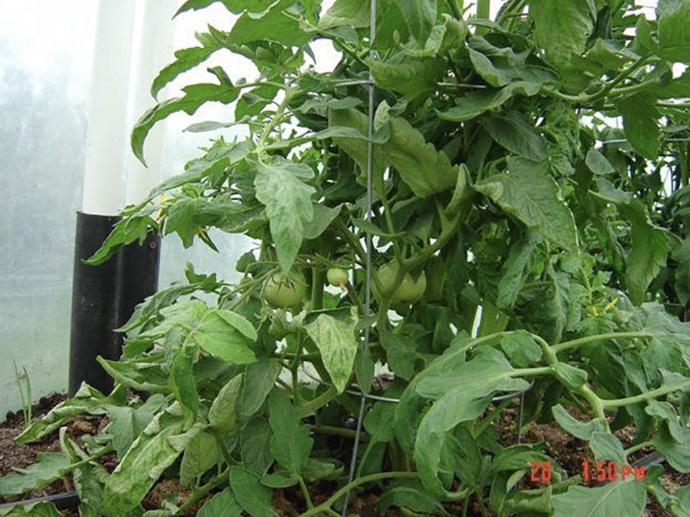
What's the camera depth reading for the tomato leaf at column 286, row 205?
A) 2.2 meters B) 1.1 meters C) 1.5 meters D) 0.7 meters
B) 1.1 meters
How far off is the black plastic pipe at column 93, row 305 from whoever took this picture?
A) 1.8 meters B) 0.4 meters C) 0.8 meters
A) 1.8 meters
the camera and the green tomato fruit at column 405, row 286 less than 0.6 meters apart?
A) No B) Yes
A) No
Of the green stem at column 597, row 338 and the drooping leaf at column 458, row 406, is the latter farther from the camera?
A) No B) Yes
A) No
